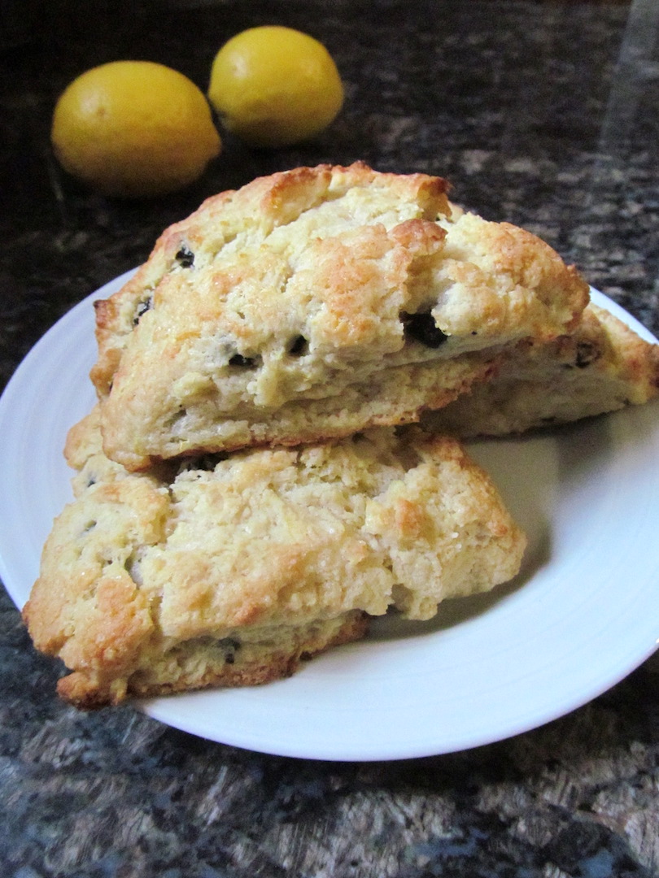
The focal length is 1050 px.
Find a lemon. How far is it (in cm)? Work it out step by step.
Location: (133, 129)
Opposite edges: (53, 122), (218, 136)
Span in the image = sqrt((218 - 53)**2 + (136 - 122)**2) = 166 px
Real span ~ 6.5 cm
Depth = focal length * real span / span in the image = 1050 * 6.5 / 166 = 41.1 cm
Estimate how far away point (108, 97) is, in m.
0.402
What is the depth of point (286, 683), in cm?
27.7
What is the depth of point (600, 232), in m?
0.452
